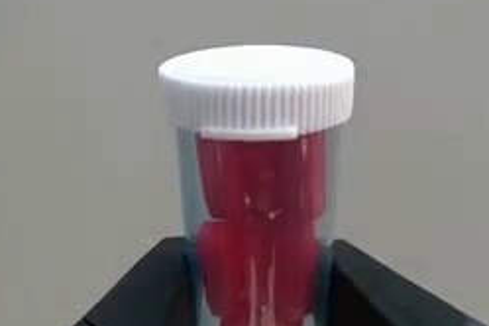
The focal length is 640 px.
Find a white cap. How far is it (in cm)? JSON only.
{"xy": [258, 93], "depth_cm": 7.8}
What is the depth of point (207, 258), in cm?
9.2
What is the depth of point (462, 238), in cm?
30.8
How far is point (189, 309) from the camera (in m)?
0.093
